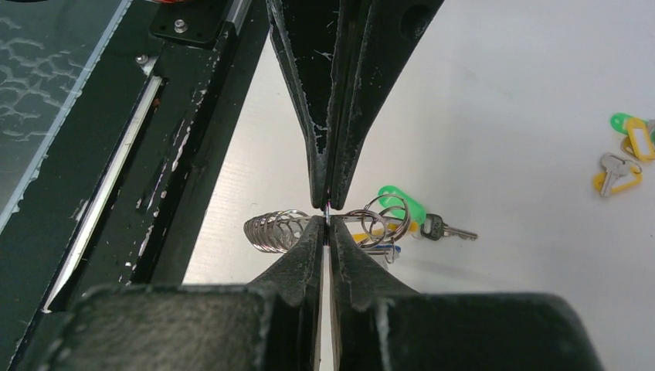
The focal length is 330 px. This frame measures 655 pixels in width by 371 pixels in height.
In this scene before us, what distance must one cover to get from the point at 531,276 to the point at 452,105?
0.180 metres

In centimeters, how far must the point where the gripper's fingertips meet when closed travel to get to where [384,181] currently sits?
17.5

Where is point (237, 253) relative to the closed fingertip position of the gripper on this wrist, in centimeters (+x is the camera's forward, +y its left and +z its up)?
(13.7, 7.8, -4.2)

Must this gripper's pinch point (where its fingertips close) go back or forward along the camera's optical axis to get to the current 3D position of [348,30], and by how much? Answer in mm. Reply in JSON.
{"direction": "back", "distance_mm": 63}

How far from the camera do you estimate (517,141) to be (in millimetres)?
336

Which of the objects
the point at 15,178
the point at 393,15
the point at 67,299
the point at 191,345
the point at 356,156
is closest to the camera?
the point at 191,345

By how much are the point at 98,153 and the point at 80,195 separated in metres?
0.042

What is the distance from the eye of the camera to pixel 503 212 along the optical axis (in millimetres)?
310

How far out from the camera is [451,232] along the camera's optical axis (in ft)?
0.985

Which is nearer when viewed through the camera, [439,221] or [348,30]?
[348,30]

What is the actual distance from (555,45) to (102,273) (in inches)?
20.40

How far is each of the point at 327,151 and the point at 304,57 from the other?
0.033 m

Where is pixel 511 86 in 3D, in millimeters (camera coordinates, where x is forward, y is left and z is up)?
(358, -197, 108)

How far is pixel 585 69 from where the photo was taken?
371 mm

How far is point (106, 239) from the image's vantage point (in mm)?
283

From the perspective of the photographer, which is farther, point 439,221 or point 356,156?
point 439,221

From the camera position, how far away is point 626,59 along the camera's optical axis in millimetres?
378

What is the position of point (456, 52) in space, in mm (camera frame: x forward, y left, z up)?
(370, -142, 150)

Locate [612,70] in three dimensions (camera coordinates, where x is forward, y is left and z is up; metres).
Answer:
(0.371, -0.318, 0.130)

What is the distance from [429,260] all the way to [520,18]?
0.316 meters

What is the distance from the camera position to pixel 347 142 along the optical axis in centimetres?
11.0

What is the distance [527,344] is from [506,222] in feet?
1.027

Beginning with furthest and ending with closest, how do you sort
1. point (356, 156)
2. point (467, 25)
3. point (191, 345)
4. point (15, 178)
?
point (467, 25), point (15, 178), point (356, 156), point (191, 345)

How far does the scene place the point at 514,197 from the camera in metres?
0.315

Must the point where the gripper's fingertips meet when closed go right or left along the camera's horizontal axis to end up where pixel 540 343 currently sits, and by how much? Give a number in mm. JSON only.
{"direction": "right", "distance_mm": 21}

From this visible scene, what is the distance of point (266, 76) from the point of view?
1.145 ft
